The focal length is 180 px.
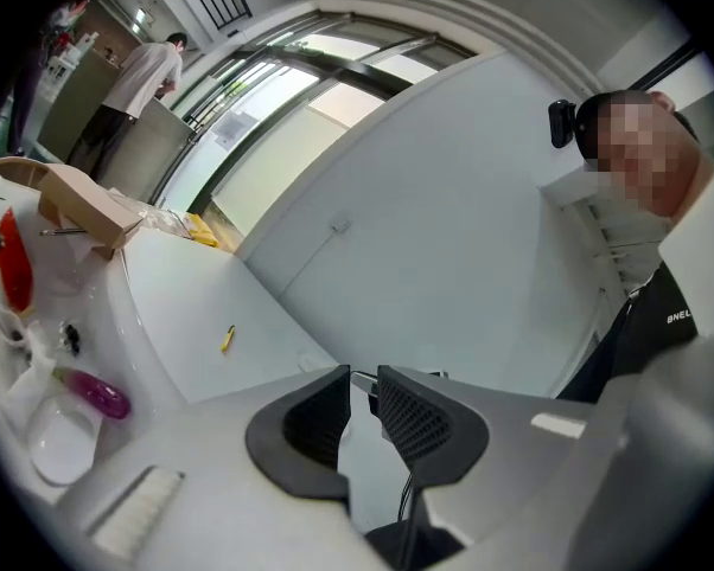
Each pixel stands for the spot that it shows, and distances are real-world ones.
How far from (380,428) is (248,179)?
1.847m

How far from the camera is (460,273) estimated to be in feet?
2.751

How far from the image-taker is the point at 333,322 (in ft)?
2.878

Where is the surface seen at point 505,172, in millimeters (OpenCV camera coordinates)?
(930, -710, 799)

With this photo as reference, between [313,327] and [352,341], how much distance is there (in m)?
0.211

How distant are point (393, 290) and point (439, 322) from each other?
0.964ft

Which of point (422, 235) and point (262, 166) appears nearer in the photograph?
point (422, 235)

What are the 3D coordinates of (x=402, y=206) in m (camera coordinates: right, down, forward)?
(0.232, -0.403, 0.847)

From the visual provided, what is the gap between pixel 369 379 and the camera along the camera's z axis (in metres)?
0.313

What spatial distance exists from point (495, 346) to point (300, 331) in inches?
41.39

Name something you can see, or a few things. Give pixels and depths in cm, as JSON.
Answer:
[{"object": "yellow pen", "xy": [228, 338], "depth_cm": 39.7}]

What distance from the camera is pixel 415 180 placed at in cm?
83.8

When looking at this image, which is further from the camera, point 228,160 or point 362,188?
point 228,160

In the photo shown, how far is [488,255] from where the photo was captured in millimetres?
827

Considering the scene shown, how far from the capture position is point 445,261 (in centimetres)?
84.2

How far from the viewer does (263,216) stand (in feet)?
2.833

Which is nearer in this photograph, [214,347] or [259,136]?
[214,347]

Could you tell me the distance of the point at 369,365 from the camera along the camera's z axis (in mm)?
868
